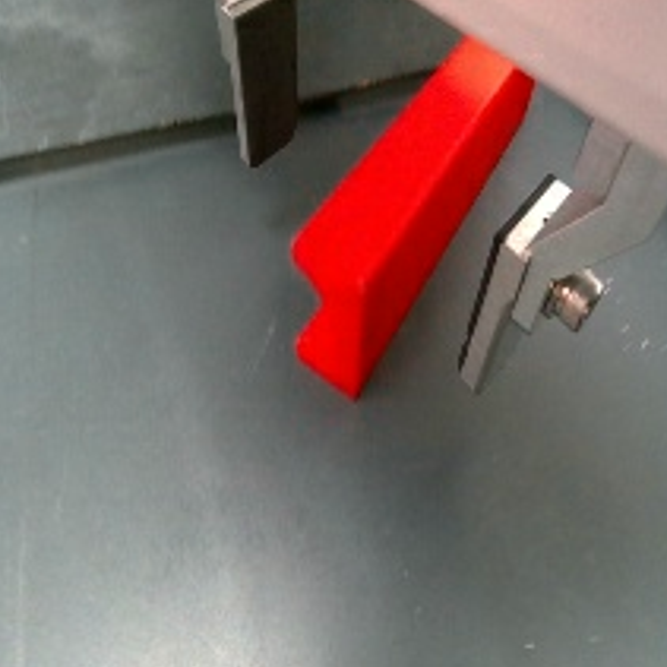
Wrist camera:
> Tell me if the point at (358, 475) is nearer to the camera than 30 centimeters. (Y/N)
Y
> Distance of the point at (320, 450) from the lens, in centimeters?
14.5 centimeters, roughly.
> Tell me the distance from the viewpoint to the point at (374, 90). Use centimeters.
Looks like 23.3 centimeters.
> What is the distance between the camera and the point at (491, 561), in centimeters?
Roughly 13.0 centimeters from the viewpoint.
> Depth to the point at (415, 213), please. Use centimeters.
Looks like 14.0 centimeters.
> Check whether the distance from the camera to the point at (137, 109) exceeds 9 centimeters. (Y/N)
Y
